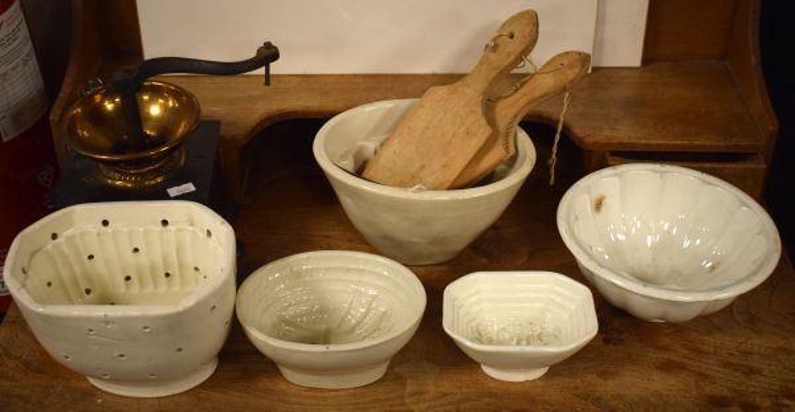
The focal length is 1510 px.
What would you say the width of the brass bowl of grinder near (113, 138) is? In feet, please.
0.4
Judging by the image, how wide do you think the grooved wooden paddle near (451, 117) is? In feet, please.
0.2
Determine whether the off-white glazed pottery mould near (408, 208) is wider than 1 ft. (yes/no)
no
